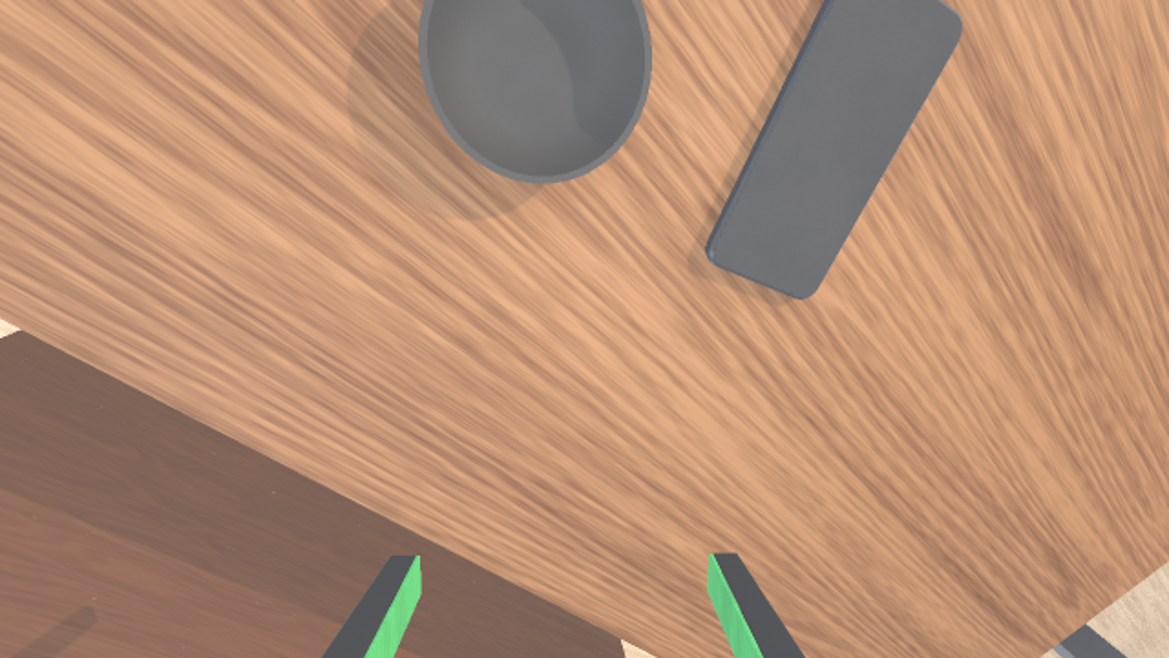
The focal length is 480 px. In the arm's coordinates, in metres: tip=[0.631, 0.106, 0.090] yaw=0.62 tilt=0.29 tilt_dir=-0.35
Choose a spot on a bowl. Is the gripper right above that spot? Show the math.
Bowl: pixel (536, 81)
Going straight down, the gripper lands at: (523, 350)
Error right in the picture ≈ 0.008 m
Error up in the picture ≈ 0.125 m
Picture right, in the arm's axes = (cos(yaw), sin(yaw)) = (cos(0.62), sin(0.62)) = (0.814, 0.581)
Picture up, in the arm's axes = (-sin(yaw), cos(yaw)) = (-0.581, 0.814)
Move = error right × picture right + error up × picture up = 0.008 × (0.814, 0.581) + 0.125 × (-0.581, 0.814) = (-0.066, 0.106) m
Goal = tip + move = (0.631, 0.106) + (-0.066, 0.106) = (0.565, 0.212) m
Distance to move = √((-0.066)² + 0.106²) = 0.125 m
Lined up (within 0.02 m)? 0.125 ≥ 0.02, so no
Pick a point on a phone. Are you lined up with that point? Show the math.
Phone: pixel (831, 137)
Going straight down, the gripper lands at: (523, 350)
Error right in the picture ≈ 0.150 m
Error up in the picture ≈ 0.105 m
Picture right, in the arm's axes = (cos(yaw), sin(yaw)) = (cos(0.62), sin(0.62)) = (0.814, 0.581)
Picture up, in the arm's axes = (-sin(yaw), cos(yaw)) = (-0.581, 0.814)
Move = error right × picture right + error up × picture up = 0.150 × (0.814, 0.581) + 0.105 × (-0.581, 0.814) = (0.061, 0.173) m
Goal = tip + move = (0.631, 0.106) + (0.061, 0.173) = (0.692, 0.279) m
Distance to move = √(0.061² + 0.173²) = 0.183 m
Lined up (within 0.02 m)? 0.183 ≥ 0.02, so no
